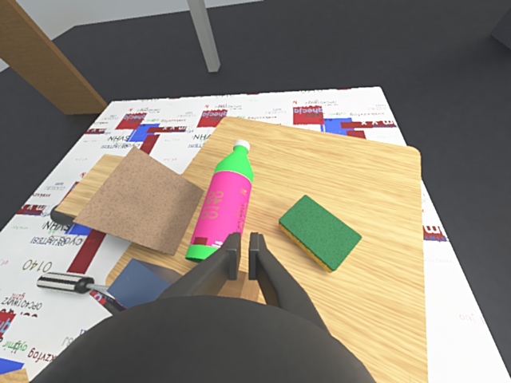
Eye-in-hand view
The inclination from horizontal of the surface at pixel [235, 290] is 0 degrees.
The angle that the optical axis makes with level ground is 58 degrees.
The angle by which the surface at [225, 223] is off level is 30 degrees.
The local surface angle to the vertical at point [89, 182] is 90 degrees.
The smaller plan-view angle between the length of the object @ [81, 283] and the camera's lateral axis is 6 degrees.
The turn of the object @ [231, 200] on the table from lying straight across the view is 81 degrees.
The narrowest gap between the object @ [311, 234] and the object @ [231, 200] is 49 mm.
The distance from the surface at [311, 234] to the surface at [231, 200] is 121 mm.
